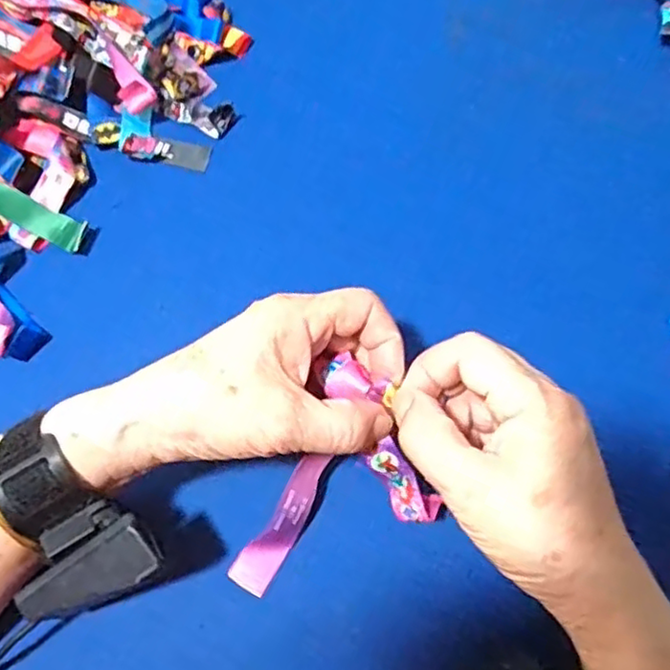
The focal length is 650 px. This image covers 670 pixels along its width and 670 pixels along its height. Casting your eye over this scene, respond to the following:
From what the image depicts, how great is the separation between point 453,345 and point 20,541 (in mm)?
216

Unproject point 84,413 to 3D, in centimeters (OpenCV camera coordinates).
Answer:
(-11.3, 3.5, 29.5)

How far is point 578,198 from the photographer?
46.3cm

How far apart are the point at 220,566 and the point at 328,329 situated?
0.144 m

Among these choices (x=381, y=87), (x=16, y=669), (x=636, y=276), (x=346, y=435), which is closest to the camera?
(x=346, y=435)

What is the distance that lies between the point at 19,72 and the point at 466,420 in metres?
0.364

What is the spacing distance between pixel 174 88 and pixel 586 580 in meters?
0.392

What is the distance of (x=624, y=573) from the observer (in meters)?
0.266

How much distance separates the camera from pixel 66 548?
0.296 metres

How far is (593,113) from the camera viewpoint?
48.3cm

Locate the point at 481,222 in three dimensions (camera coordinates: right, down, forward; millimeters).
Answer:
(104, -80, 463)

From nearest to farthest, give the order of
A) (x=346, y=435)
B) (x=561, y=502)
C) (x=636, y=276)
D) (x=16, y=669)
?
(x=561, y=502)
(x=346, y=435)
(x=16, y=669)
(x=636, y=276)

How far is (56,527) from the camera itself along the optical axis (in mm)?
299

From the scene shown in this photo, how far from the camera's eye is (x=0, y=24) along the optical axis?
43.9cm

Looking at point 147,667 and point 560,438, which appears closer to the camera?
point 560,438

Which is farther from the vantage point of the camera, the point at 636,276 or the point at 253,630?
the point at 636,276

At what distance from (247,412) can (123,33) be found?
0.320 m

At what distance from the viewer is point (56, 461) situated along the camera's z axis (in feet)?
0.945

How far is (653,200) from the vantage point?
1.475 ft

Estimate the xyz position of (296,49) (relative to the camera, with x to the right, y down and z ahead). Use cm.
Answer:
(-2.9, -21.3, 48.7)

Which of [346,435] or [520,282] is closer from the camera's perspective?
[346,435]

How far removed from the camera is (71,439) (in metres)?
0.286

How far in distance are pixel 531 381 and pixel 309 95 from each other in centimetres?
29.4
